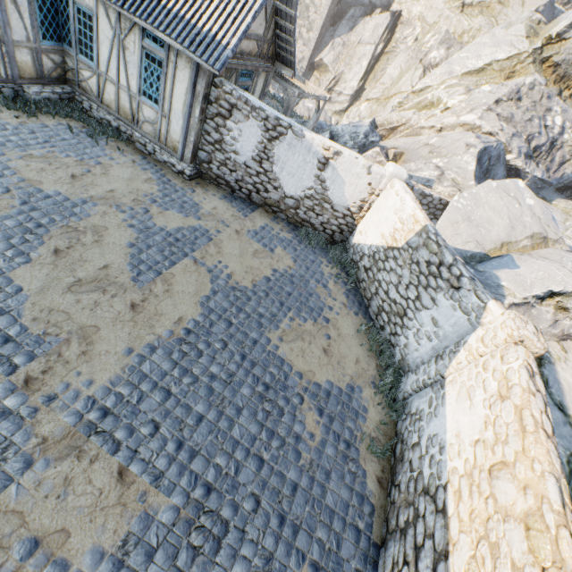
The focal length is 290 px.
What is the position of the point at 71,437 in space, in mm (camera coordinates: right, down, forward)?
(-3115, 2195, 4145)

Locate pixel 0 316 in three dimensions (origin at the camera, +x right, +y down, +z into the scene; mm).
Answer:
(-4766, 515, 4773)

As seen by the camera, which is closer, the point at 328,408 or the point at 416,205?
the point at 328,408

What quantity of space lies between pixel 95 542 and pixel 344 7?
4679 cm

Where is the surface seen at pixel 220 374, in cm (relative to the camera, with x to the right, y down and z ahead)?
(-130, 175, 568)

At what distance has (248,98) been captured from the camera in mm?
8203

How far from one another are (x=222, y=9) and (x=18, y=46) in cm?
601

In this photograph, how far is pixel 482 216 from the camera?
29.7 ft

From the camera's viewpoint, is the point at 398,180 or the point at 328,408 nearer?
the point at 328,408

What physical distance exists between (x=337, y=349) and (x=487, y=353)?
3.20m

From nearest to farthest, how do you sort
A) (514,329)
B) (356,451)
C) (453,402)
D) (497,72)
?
(514,329) < (453,402) < (356,451) < (497,72)

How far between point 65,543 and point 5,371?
2563 mm

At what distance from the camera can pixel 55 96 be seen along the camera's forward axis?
30.0ft

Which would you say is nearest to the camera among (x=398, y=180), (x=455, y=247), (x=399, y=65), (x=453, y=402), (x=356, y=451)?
(x=453, y=402)

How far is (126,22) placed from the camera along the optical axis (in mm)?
7820

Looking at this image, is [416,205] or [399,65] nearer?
[416,205]

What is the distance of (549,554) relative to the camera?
291 centimetres

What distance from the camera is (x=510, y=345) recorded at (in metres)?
5.02

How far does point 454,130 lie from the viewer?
1478cm

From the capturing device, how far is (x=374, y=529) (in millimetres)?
4980

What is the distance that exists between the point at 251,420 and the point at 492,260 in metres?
7.41

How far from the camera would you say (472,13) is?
26.0 meters

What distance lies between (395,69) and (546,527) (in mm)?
33814
